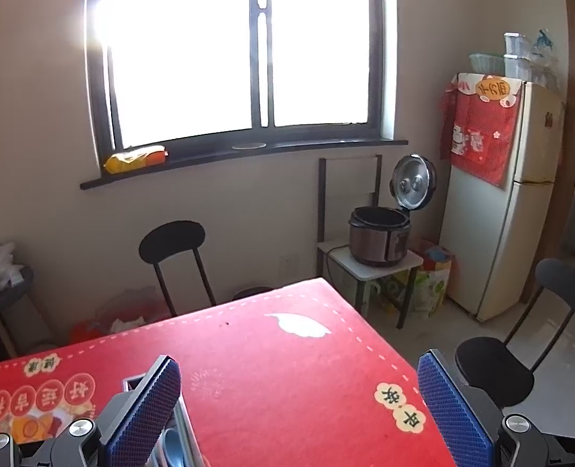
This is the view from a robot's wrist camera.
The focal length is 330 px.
Who's closer to the camera, pixel (563,247) or pixel (204,28)?
pixel (204,28)
Roughly how much farther back than pixel (128,360) is pixel (441,326)?
around 109.6cm
Is pixel (396,334) farther from the camera than pixel (330,446), or is it the other way around?
pixel (396,334)
